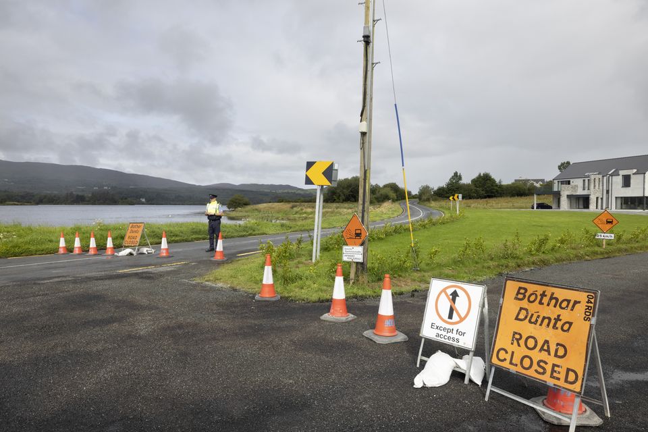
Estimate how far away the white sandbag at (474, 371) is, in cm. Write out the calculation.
Opposite edges: (479, 356), (479, 386)
True span: about 32.2 cm
Span in pixels = 386 - 356 = 30 px
Focal length: about 410 px
Depth = focal length * true span / span in pixels = 410 * 32.2 / 30 = 440.1 cm
